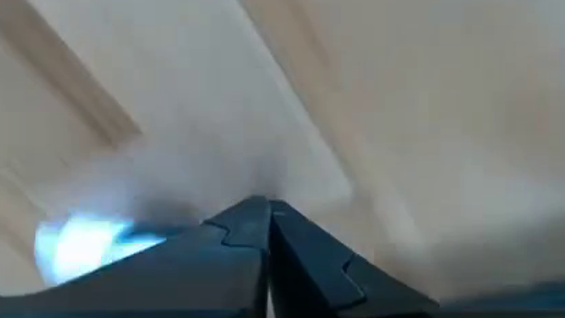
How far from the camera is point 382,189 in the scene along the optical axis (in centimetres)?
11.2

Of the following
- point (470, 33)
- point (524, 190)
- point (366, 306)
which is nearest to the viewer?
point (366, 306)

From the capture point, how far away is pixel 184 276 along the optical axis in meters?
0.062

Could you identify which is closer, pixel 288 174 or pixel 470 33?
pixel 470 33

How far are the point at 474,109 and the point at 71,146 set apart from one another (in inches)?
3.72

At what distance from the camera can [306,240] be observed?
0.083 metres

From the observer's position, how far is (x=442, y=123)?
3.92 inches

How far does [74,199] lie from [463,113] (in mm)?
101

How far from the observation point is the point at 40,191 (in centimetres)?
11.8

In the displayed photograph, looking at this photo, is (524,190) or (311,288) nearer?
(311,288)

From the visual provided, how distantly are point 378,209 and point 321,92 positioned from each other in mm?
37

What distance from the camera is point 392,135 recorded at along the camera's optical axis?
0.102 m

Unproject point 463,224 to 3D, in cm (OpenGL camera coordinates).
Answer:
(4.4, -1.6, -11.8)

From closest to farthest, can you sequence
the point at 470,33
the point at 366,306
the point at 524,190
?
the point at 366,306, the point at 470,33, the point at 524,190

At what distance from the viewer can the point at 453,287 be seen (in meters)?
0.133

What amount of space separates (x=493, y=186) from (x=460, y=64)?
0.034 m

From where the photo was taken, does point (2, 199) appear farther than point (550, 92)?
Yes

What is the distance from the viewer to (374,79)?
0.094 m

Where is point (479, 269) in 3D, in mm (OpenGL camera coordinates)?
(52, -30, -128)

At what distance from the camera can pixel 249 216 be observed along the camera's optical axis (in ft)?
0.309

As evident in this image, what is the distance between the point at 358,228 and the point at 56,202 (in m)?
0.084

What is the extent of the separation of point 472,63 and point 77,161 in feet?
0.312

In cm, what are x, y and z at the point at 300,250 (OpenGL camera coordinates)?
(0.3, -1.6, -7.9)
